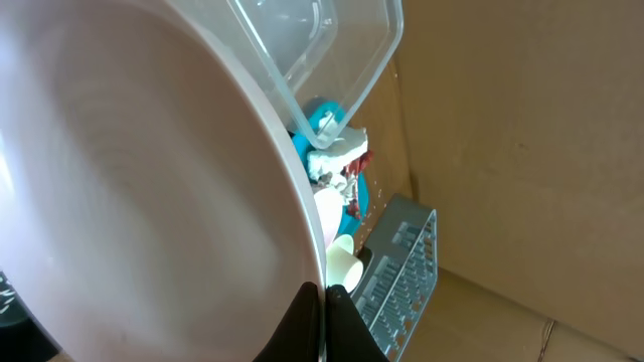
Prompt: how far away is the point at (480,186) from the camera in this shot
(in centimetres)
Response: Roughly 74.1 centimetres

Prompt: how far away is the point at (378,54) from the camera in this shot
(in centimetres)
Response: Roughly 36.6 centimetres

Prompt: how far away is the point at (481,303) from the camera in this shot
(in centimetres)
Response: Roughly 117.9 centimetres

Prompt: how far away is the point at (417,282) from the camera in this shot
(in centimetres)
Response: Roughly 105.1 centimetres

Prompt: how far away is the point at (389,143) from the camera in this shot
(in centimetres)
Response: Roughly 69.8 centimetres

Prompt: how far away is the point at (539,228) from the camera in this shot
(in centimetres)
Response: Roughly 73.8 centimetres

